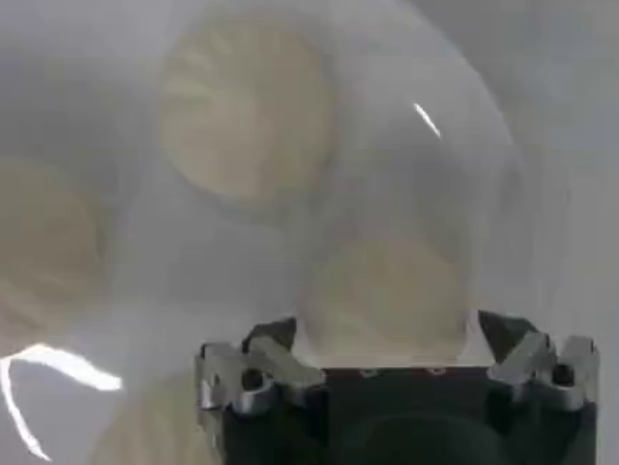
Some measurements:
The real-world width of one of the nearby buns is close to 3.0 inches.
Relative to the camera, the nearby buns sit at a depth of 8.7 inches.
